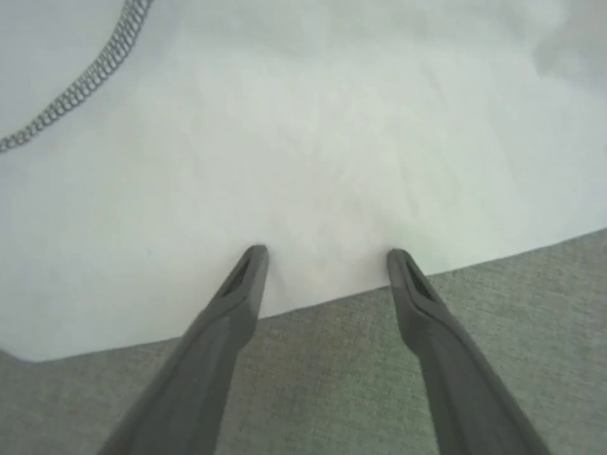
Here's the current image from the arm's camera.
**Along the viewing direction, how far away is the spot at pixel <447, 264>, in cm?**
~10.7cm.

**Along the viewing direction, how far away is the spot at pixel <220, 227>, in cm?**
~11.1cm.

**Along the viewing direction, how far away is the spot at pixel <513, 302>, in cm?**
~10.5cm.

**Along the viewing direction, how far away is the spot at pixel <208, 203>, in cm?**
~11.1cm.

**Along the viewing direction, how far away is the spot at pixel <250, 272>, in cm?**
~9.2cm.

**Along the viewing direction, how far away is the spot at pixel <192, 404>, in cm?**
~6.0cm.

